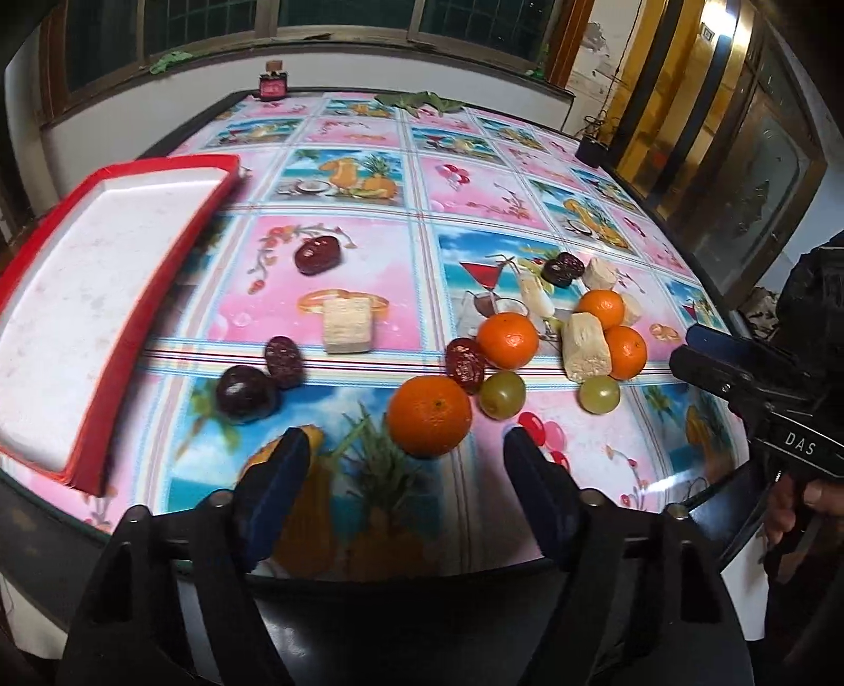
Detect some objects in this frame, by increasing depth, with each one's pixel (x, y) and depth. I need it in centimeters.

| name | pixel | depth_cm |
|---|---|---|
| green leaf | [231, 436] | 13.3 |
| dried red date | [283, 358] | 14.7 |
| green grape | [502, 395] | 15.1 |
| beige food cube | [347, 323] | 15.4 |
| dried red date | [465, 363] | 16.2 |
| green grape | [600, 395] | 16.4 |
| beige food cube | [586, 353] | 17.2 |
| dried red date | [319, 254] | 19.1 |
| beige food cube | [633, 312] | 20.4 |
| beige food cube | [599, 274] | 23.6 |
| green leaf | [390, 99] | 51.0 |
| green leaf | [449, 106] | 51.9 |

